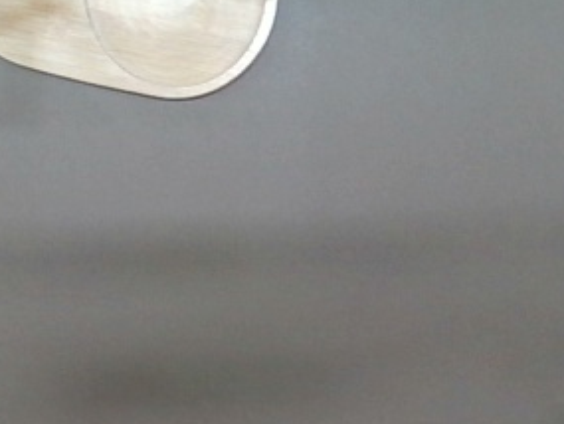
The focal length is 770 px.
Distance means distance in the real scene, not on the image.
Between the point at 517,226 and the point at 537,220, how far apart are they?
1.5 cm

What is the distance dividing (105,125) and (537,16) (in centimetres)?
30.5

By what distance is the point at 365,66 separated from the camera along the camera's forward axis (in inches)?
21.82

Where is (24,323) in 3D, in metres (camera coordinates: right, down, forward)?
(-0.193, 0.083, 0.556)

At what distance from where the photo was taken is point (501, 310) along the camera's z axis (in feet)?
1.94

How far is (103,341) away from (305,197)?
185 mm

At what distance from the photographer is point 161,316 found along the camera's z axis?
56.6 centimetres

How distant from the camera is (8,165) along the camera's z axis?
53.9cm

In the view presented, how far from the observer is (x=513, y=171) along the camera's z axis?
57.5 cm

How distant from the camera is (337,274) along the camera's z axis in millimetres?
574

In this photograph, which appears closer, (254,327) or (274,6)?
(274,6)

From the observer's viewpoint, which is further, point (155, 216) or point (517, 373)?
point (517, 373)

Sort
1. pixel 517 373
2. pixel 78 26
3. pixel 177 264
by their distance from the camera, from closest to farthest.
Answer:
pixel 78 26
pixel 177 264
pixel 517 373

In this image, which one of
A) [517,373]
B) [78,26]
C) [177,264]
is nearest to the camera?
[78,26]

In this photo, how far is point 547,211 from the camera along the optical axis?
582mm

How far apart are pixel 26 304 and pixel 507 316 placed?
0.36 metres

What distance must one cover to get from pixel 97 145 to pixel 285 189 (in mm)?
137

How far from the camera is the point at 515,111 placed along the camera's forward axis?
56.9 centimetres

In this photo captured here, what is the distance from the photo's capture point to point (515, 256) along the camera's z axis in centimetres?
58.5

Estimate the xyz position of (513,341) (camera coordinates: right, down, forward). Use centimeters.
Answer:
(17.5, 10.0, 59.6)

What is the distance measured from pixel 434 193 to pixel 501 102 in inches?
3.01

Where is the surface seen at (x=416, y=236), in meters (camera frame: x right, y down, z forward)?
(0.097, 0.020, 0.576)

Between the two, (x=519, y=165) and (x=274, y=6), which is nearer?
(x=274, y=6)
